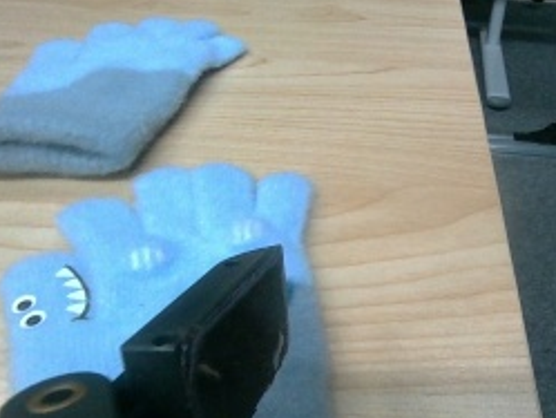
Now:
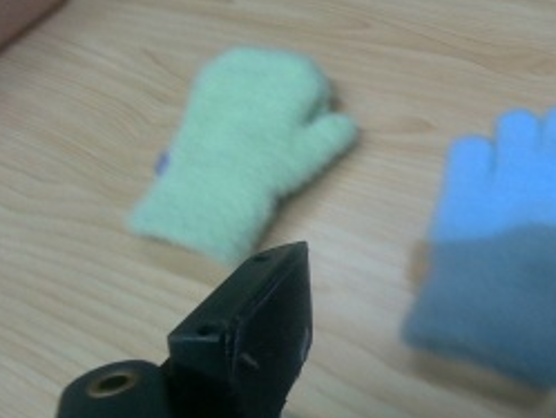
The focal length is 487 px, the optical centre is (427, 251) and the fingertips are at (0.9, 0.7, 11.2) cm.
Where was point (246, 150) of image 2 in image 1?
out of view
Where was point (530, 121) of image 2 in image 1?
[122, 26]
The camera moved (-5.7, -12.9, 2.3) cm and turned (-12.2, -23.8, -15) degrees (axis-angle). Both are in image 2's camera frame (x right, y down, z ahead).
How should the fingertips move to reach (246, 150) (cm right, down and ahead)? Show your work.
Same point in image 1: out of view, so can't triangulate
Depth ≈ 21.0 cm
Right of the camera = (x − centre x) × depth / focal length = (246 − 427) × 21.0 / 487 = -7.8 cm
Down from the camera = (y − centre y) × depth / focal length = (150 − 251) × 21.0 / 487 = -4.4 cm
Offset = (right, down, depth) − fingertips = (-7.8, -4.4, 21.0) − (0.9, 0.7, 11.2) = (-8.7, -5.1, 9.8) cm
If I closed now, would that point be between the fingertips? no
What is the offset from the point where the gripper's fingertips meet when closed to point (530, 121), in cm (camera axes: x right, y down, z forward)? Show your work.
Same point in image 1: (122, 26)
Lens distortion: small
Corrected for the turn = (122, 26) rotated by (12.2, 23.8, 15) degrees = (410, -121)
Shift in y = -121 − 121 = -242 px
Pixels from centre = -121 − 251 = -372 px
Depth = (focal length × move down − pixels from centre × move ahead) / shift = (487 × (-12.9) − (-372) × 2.3) / (-242) = (-6282.3 − (-855.6)) / (-242) = -5426.7 / (-242) = 22.4 cm
Right of the camera = (x − centre x) × depth / focal length = (530 − 427) × 22.4 / 487 = 4.7 cm
Down from the camera = (y − centre y) × depth / focal length = (121 − 251) × 22.4 / 487 = -6.0 cm
Offset = (right, down, depth) − fingertips = (4.7, -6.0, 22.4) − (0.9, 0.7, 11.2) = (3.8, -6.7, 11.2) cm
If I closed now, would that point be between the fingertips? no
